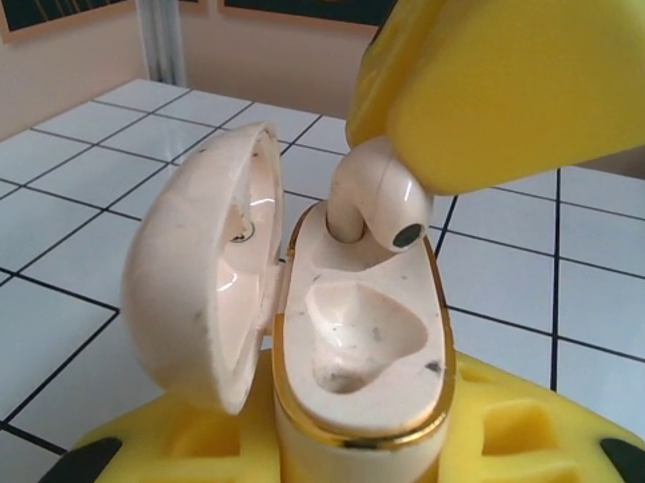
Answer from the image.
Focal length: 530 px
A gripper closing on the earbud needs an opening of about 16 mm.
As the crow flies, the cream charging case at pixel (x=365, y=354) to the earbud at pixel (x=378, y=200) is 22 mm.
The estimated depth of the earbud from the camera is 77 mm.
